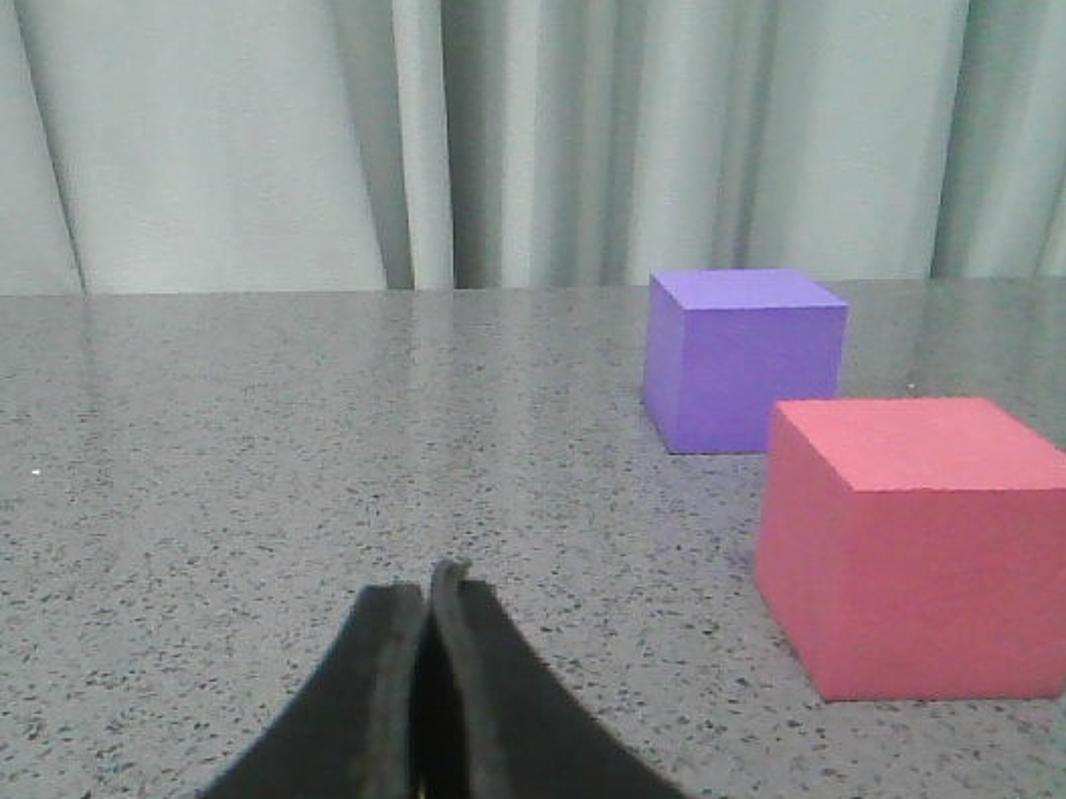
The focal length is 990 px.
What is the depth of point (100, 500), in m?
0.367
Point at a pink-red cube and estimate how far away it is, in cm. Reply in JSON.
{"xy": [917, 547], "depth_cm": 23.4}
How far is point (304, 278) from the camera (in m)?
0.648
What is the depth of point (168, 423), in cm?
43.6
